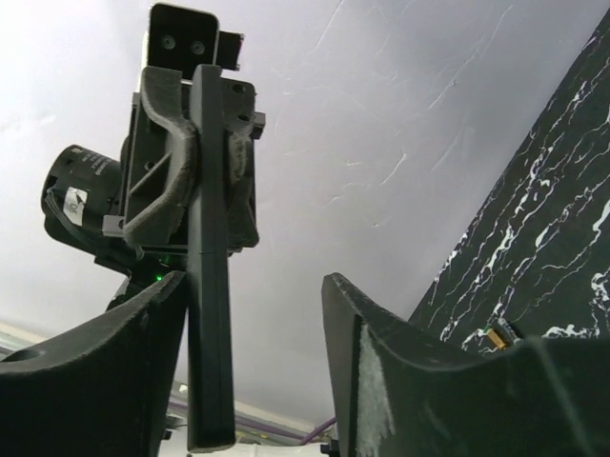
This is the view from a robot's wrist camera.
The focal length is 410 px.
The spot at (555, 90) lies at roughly 23.9 in from the camera.
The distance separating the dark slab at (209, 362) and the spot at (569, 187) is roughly 20.6 in.
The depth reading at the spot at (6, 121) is 23.5 in.
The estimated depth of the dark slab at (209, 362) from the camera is 4.6 in.
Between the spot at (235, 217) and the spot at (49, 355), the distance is 4.4 in.
